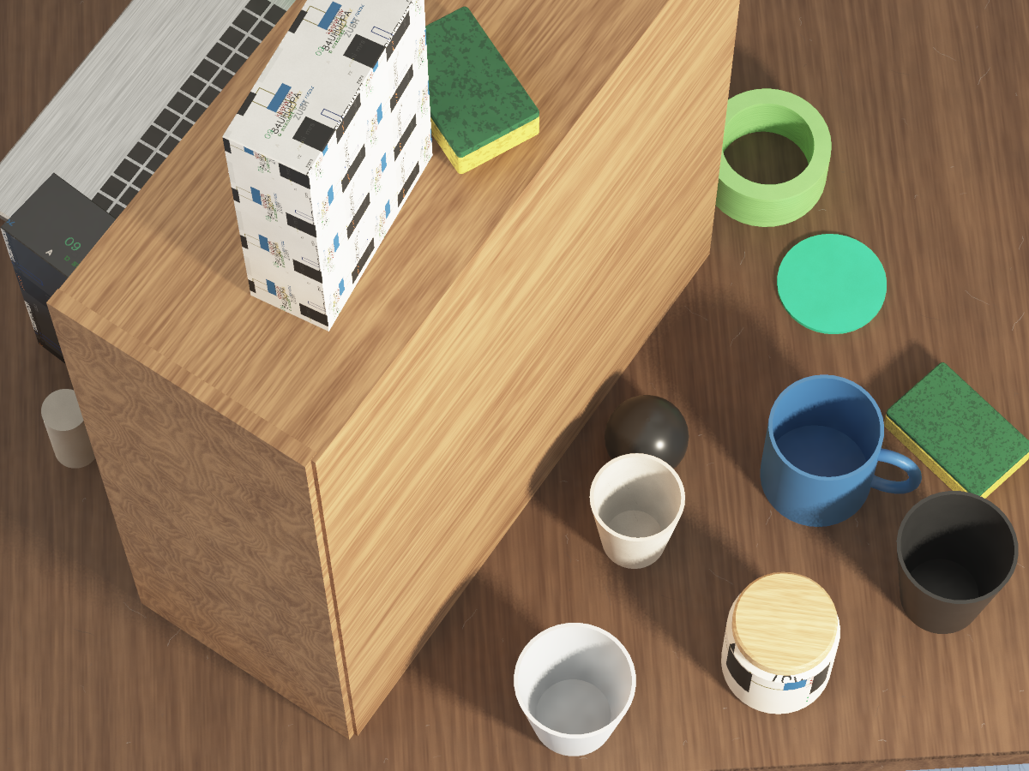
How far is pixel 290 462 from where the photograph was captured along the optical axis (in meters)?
1.953

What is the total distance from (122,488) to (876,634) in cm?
61.8

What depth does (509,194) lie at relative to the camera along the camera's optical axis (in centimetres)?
202.1

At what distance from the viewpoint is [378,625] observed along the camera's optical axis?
2.308m

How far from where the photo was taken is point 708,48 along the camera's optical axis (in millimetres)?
2240

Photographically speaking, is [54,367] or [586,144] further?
[54,367]

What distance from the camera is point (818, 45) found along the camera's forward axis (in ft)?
8.827

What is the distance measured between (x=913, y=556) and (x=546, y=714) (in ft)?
1.024

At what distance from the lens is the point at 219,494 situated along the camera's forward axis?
2105 millimetres

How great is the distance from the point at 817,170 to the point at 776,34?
16.5 cm

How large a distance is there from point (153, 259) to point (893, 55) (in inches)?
35.42

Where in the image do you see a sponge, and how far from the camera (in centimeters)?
[473, 93], 201.9 centimeters

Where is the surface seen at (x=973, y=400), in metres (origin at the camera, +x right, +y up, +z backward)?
(0.366, -0.012, -2.524)

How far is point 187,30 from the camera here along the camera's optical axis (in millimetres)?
2684

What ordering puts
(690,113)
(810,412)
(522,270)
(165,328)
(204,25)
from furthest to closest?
1. (204,25)
2. (810,412)
3. (690,113)
4. (522,270)
5. (165,328)

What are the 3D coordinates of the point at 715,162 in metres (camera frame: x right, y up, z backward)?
(0.156, 0.173, -2.449)

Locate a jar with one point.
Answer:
(780, 642)

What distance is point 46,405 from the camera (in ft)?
8.110

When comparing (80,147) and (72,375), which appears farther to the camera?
(80,147)
